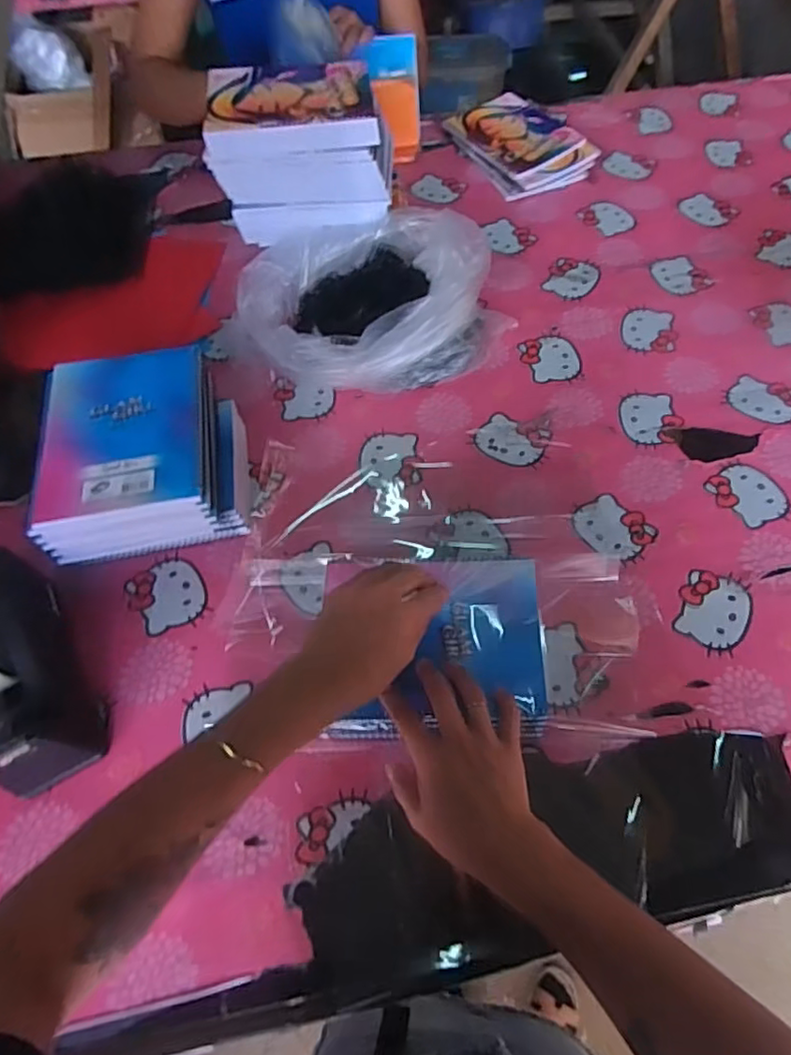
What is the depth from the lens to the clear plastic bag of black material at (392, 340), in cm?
75.6
